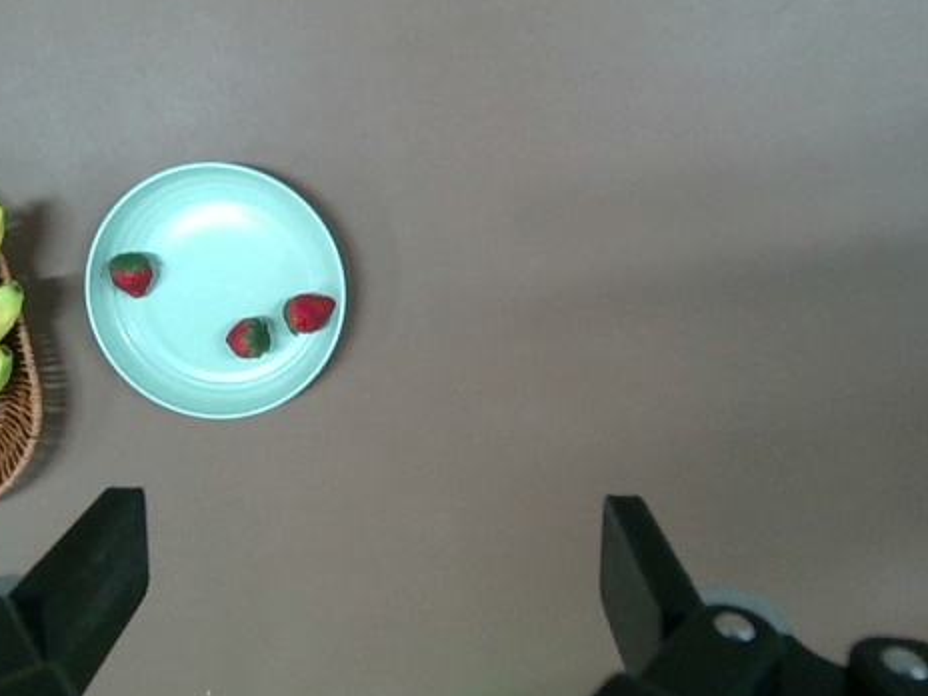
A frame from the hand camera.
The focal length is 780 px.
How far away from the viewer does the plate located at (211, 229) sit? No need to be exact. It's about 24 inches away.
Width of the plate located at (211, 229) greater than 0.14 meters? Yes
